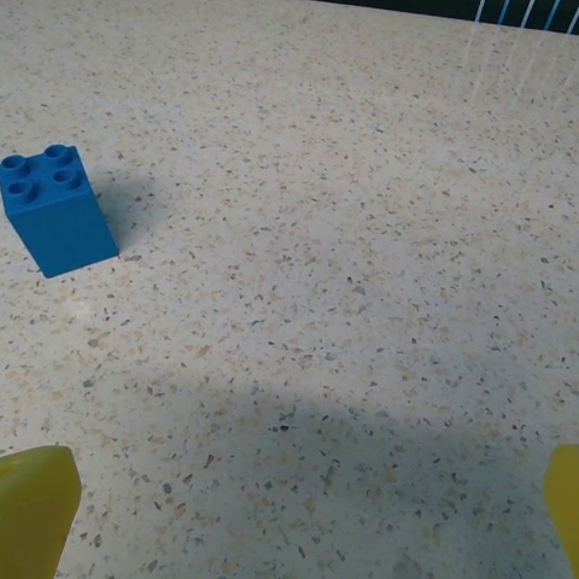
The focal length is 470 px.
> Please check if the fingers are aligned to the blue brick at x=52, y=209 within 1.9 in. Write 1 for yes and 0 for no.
0
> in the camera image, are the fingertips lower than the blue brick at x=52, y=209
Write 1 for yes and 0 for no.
1
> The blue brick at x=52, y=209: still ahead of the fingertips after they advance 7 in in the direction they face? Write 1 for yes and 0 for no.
0
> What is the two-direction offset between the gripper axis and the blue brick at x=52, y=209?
3.8 in left / 0.9 in up
